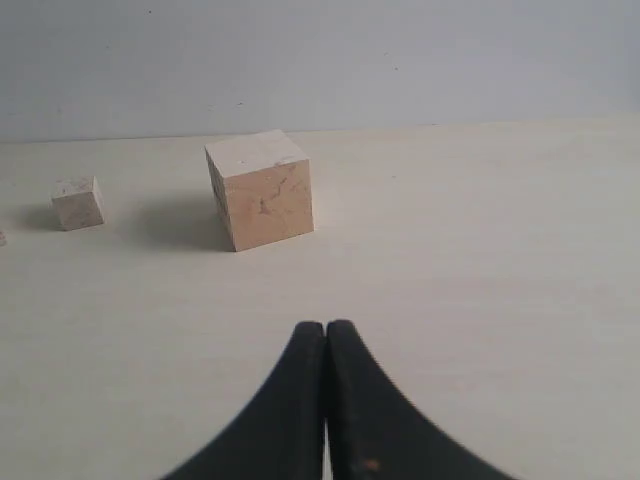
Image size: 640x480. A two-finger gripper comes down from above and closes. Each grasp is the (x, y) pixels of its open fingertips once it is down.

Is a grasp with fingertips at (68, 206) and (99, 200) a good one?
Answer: No

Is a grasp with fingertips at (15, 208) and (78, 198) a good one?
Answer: No

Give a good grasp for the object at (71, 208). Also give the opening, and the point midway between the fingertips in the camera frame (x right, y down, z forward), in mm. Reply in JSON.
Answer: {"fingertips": [[50, 216], [114, 203]], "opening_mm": 64, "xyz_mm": [-251, -11, 529]}

